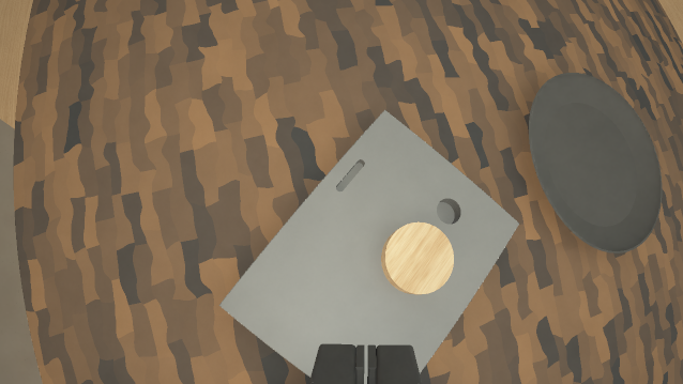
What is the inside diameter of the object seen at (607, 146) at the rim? 6 inches
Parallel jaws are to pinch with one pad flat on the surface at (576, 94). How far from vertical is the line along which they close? 24°
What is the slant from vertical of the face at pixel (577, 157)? 90°
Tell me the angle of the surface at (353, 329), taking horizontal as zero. 0°
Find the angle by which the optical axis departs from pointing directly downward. 16°
